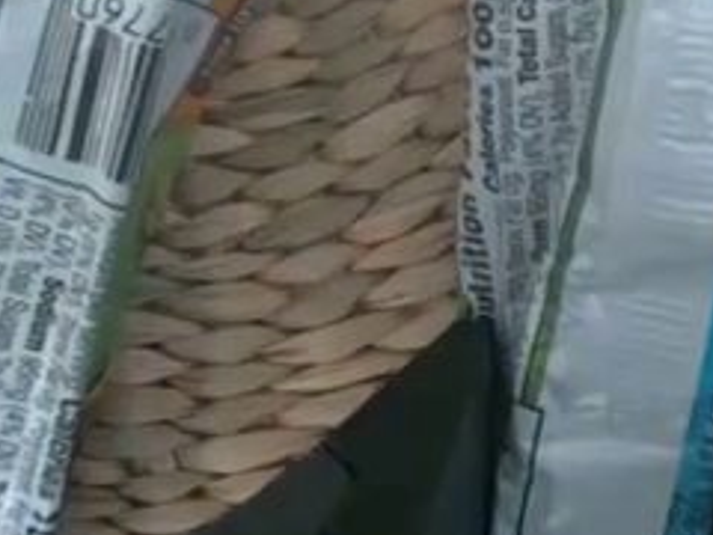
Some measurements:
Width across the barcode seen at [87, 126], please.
~0.011 m
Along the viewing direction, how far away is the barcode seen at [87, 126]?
~0.086 m
